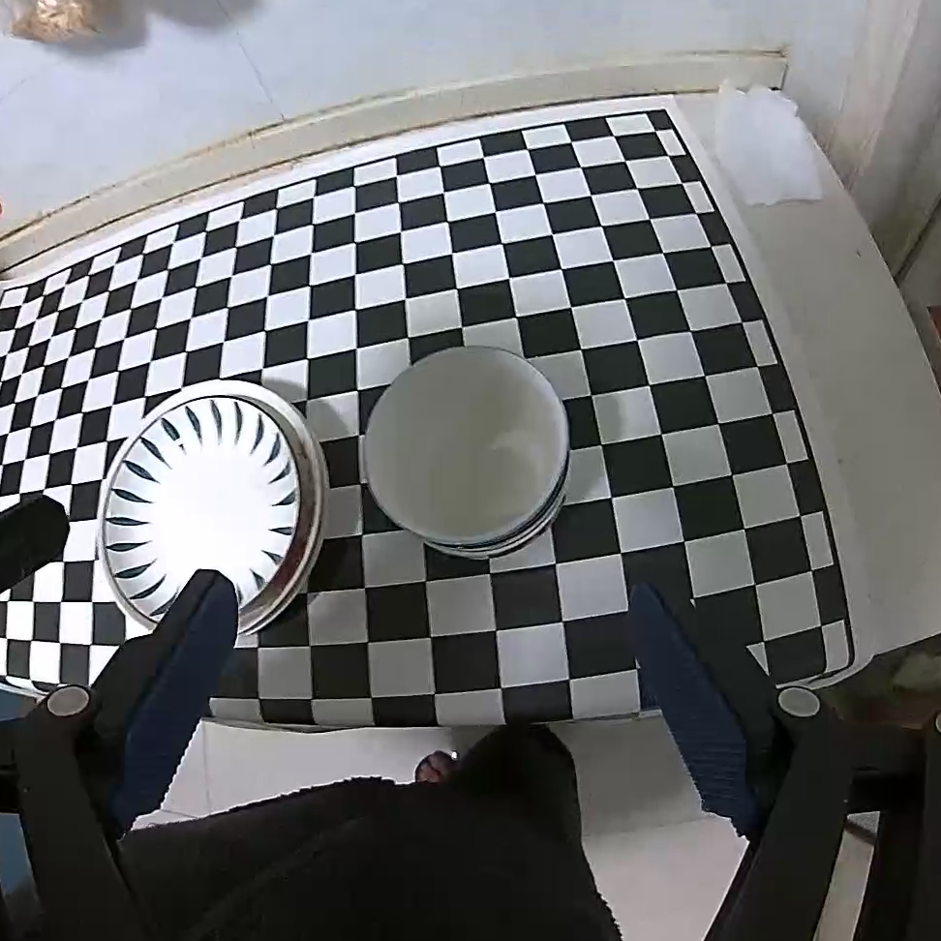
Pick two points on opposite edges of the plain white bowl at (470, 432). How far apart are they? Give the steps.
Real span ~ 11.3 cm
Edges: (450, 549), (481, 348)
Apparent span = sqrt((481 - 450)**2 + (549 - 348)**2) = 203 px
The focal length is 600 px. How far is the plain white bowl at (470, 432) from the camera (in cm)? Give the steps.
Depth = focal length * real span / apparent span = 600 * 11.3 / 203 = 33.4 cm
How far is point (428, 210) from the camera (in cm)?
51.8
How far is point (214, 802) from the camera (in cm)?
104.6
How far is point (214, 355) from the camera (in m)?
0.508
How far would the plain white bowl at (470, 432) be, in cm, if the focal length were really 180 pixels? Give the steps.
Depth = focal length * real span / apparent span = 180 * 11.3 / 203 = 10.0 cm
